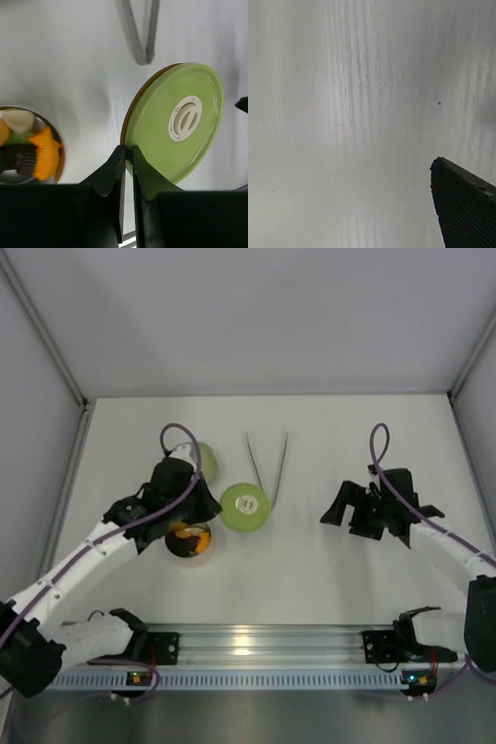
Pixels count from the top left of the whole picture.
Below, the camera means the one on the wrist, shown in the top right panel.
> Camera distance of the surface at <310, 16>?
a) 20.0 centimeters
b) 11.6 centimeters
a) 20.0 centimeters
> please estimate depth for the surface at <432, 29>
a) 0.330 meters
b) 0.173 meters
b) 0.173 meters
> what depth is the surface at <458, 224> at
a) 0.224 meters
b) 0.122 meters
b) 0.122 meters
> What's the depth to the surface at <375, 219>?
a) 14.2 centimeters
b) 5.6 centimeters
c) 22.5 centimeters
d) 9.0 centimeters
c) 22.5 centimeters
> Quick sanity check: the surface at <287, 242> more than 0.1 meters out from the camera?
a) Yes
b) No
a) Yes
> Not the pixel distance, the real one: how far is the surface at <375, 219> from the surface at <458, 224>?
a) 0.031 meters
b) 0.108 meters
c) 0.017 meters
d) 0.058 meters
b) 0.108 meters
